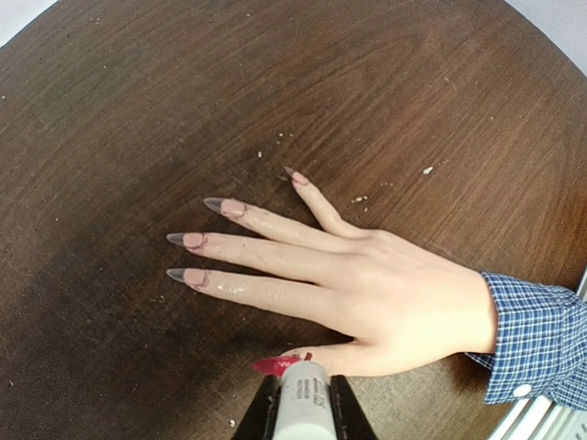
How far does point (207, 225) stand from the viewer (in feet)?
0.649

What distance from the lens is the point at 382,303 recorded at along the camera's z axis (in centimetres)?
15.3

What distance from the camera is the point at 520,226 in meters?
0.212

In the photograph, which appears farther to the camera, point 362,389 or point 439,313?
point 362,389

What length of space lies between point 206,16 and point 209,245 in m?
0.242

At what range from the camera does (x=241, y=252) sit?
0.160 m

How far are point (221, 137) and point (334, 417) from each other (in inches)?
7.76

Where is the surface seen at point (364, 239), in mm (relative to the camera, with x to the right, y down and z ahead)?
(36, 6, 176)

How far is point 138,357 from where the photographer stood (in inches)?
6.82

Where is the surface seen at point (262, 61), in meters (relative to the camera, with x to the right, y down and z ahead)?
(-0.033, -0.141, 0.234)

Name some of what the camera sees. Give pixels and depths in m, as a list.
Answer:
- blue checked sleeve (537, 339): 0.141 m
- thumb nail (273, 365): 0.132 m
- small white brush cap (301, 390): 0.079 m
- nails (173, 274): 0.146 m

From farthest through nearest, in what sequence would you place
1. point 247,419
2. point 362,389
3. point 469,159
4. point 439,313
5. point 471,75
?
point 471,75 → point 469,159 → point 362,389 → point 439,313 → point 247,419

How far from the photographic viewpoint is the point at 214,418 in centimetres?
16.7

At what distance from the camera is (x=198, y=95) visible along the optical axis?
22.2cm

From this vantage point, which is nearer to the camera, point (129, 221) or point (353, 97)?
point (129, 221)

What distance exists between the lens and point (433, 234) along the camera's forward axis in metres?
0.206

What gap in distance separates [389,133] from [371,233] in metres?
0.090

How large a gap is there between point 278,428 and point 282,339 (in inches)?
4.80
